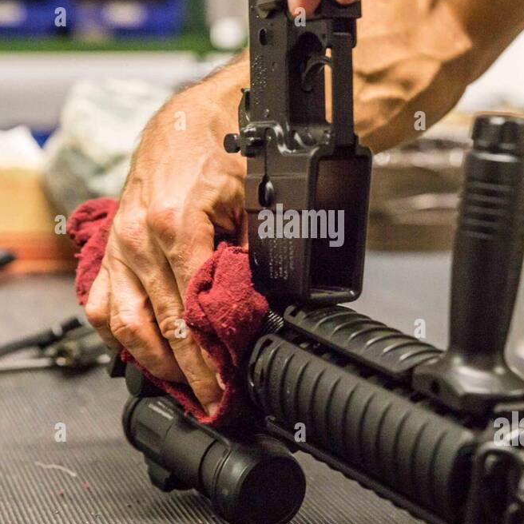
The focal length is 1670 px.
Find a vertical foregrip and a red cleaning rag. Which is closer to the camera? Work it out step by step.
Vertical foregrip: pixel (489, 248), depth ≈ 74.9 cm
Red cleaning rag: pixel (204, 307), depth ≈ 93.9 cm
Depths: 74.9 < 93.9
Closer: vertical foregrip
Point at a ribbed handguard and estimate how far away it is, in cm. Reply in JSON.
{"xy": [364, 420], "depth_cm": 82.6}
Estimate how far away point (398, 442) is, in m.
0.801
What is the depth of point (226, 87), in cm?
113.7
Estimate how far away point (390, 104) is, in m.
1.191
